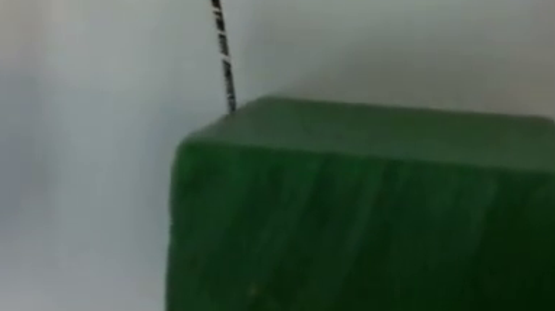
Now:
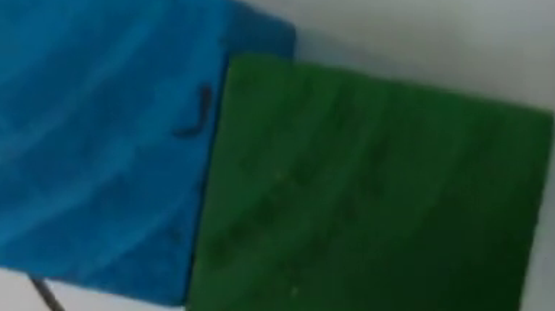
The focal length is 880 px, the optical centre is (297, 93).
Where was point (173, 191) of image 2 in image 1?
out of view
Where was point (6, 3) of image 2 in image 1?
out of view
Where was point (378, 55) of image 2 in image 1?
out of view
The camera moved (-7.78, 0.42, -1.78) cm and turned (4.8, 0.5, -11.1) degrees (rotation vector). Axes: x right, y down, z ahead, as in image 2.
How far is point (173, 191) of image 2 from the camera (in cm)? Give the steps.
In image 1: out of view, so can't triangulate
Depth ~ 13.3 cm
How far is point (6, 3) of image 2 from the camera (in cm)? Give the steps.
In image 1: out of view, so can't triangulate
Depth ~ 13.9 cm
